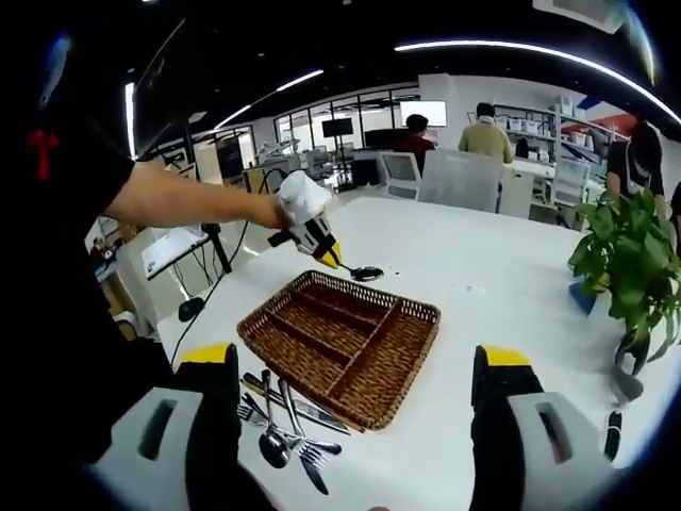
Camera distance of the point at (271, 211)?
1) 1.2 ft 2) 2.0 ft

1)

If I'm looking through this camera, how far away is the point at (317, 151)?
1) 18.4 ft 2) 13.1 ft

1)

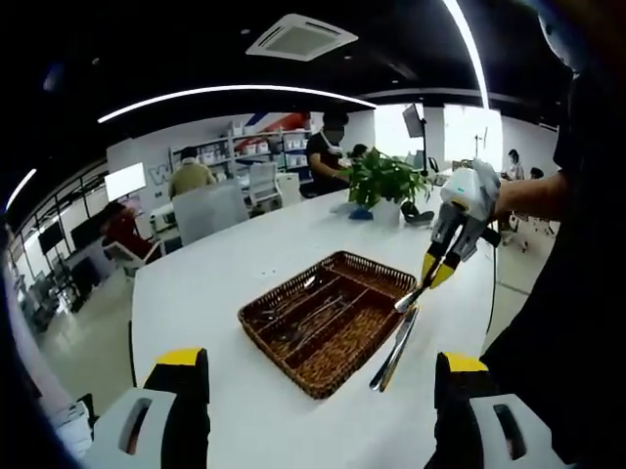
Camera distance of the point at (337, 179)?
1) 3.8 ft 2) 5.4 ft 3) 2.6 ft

2)

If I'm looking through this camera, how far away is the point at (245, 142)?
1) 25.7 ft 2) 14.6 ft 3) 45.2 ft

2)

